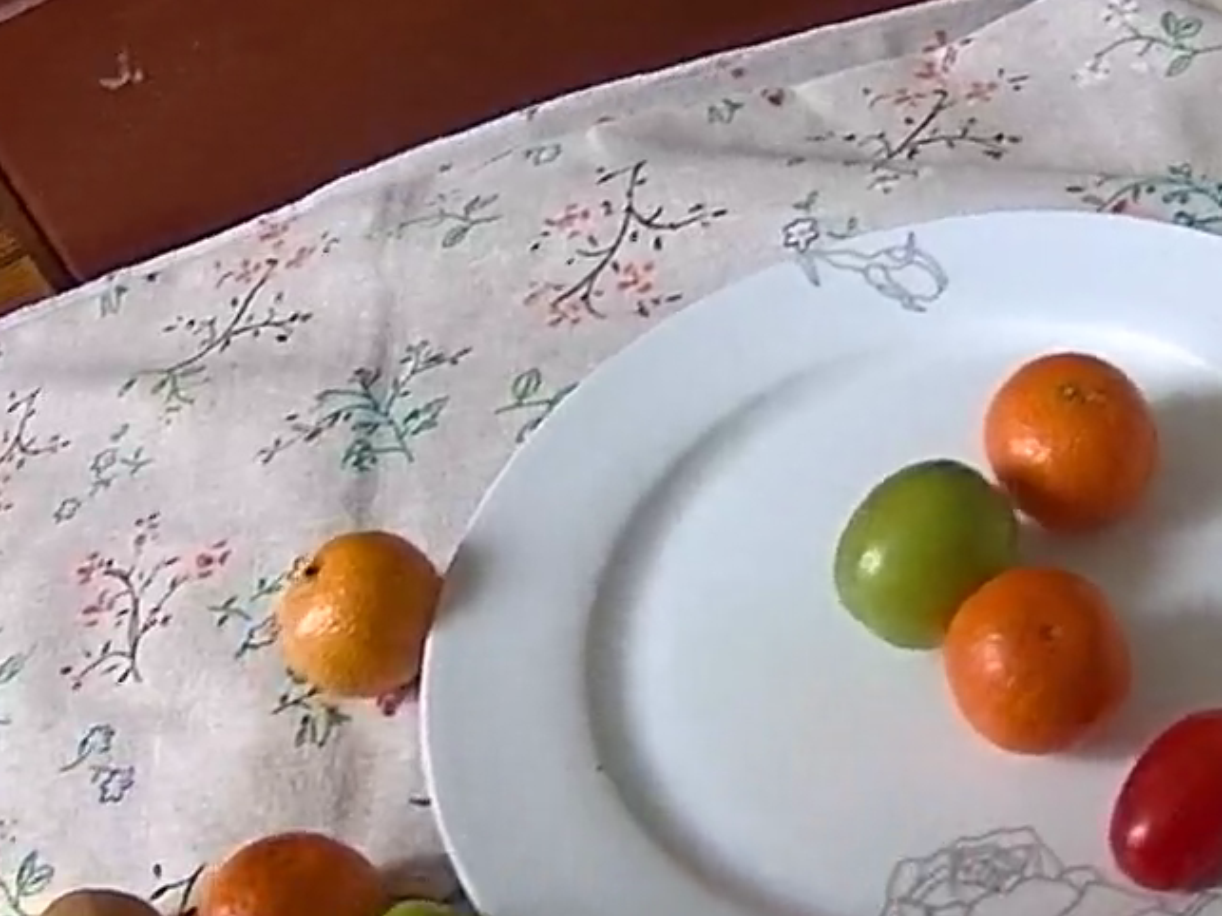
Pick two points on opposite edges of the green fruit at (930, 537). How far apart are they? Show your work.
Real size ≈ 3.2 cm
Edge pixels: (854, 621), (983, 481)
Apparent size = √((983 - 854)² + (621 - 481)²) = 190 px
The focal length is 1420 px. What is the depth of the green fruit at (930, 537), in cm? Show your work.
Depth = focal length · real size / apparent size = 1420 · 3.2 / 190 = 23.9 cm
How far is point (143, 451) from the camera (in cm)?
38.3
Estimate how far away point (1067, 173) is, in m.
0.304
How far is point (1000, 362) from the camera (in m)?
0.277
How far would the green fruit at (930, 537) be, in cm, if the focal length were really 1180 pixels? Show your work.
Depth = focal length · real size / apparent size = 1180 · 3.2 / 190 = 19.9 cm
